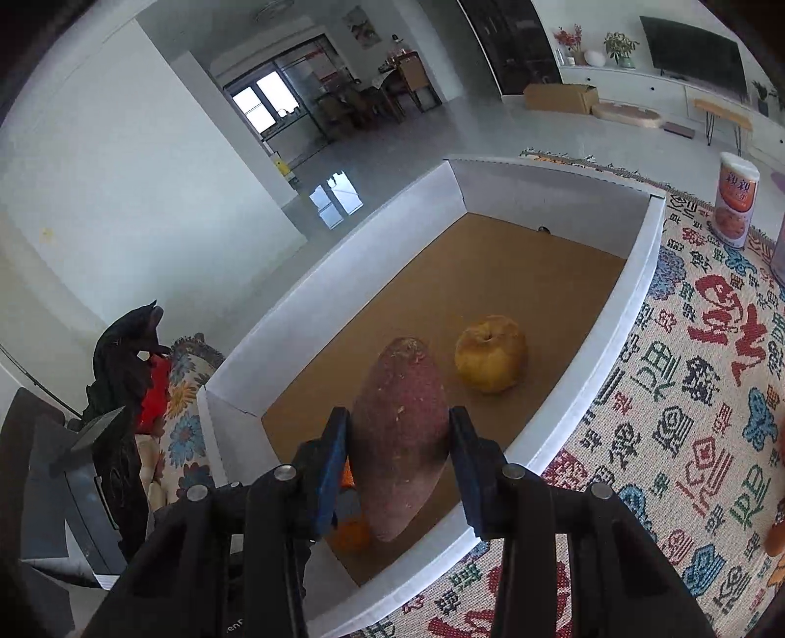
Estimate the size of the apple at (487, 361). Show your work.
Physical span ≈ 6.6 cm
Edge pixels: (478, 390), (503, 316)
Span in pixels = √((503 - 478)² + (390 - 316)²) = 78 px
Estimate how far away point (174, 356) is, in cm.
87.7
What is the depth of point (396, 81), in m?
2.863
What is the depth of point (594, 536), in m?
0.051
